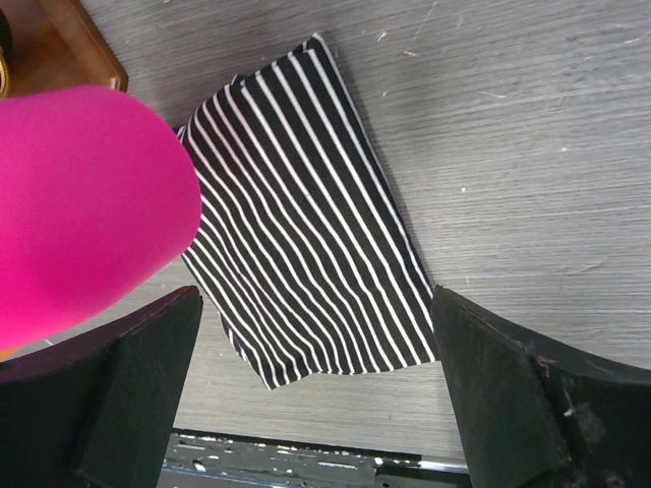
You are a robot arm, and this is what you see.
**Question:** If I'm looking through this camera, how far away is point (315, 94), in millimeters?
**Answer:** 209 millimetres.

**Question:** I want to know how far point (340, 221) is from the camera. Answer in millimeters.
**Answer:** 236 millimetres.

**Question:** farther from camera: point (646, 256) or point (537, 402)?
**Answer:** Point (646, 256).

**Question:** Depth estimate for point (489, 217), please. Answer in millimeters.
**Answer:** 238 millimetres.

